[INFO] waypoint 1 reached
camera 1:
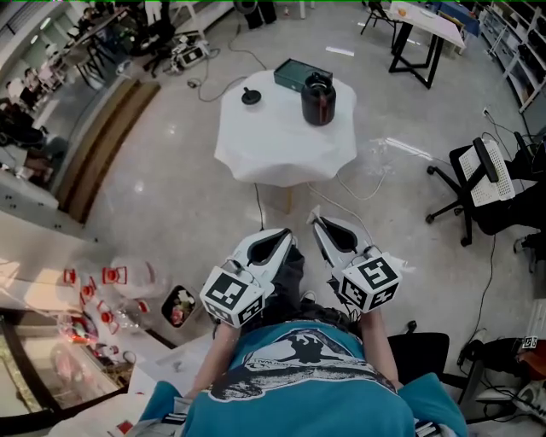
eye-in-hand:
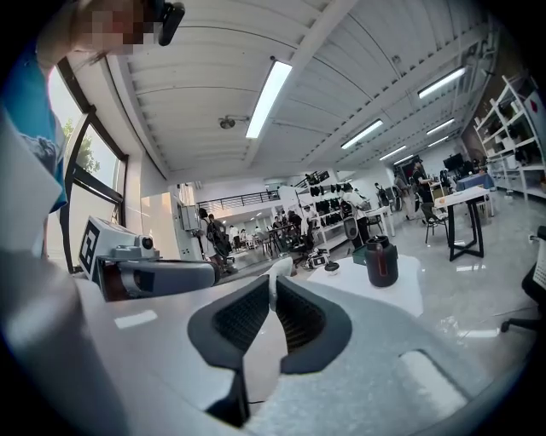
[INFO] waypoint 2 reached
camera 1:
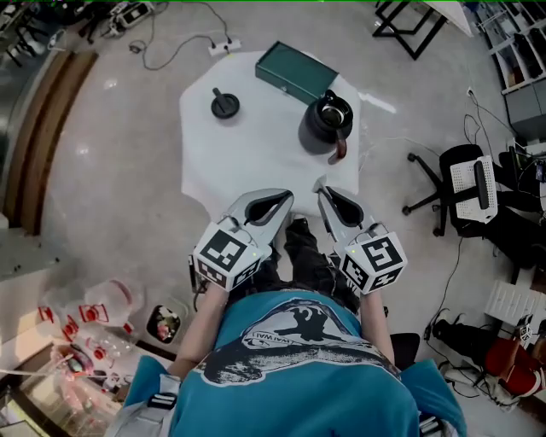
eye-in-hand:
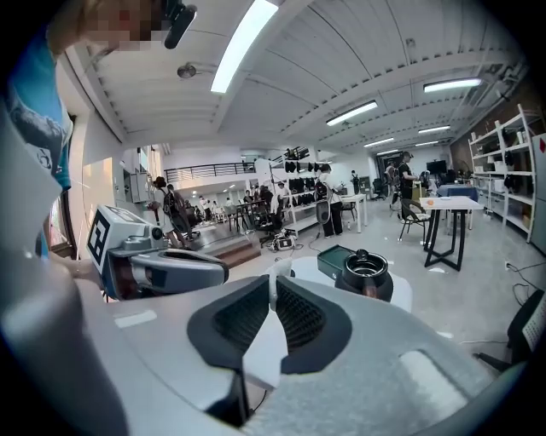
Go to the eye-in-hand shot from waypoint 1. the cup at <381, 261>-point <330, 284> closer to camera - The cup at <381, 261>
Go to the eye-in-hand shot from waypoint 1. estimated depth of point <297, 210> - 12.1 feet
